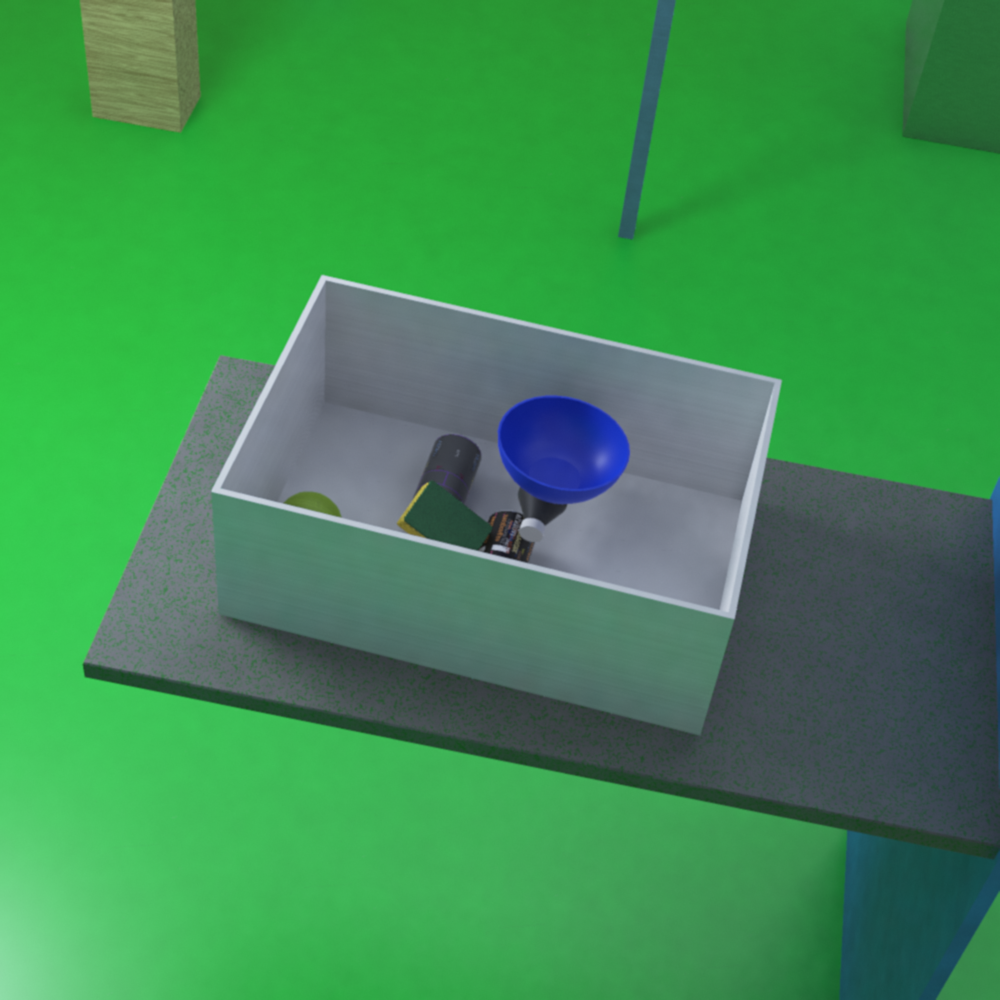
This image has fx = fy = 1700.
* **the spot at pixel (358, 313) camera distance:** 2.2 m.
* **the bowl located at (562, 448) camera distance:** 2.1 m.
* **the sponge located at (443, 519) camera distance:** 2.1 m.
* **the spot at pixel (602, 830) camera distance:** 2.9 m.
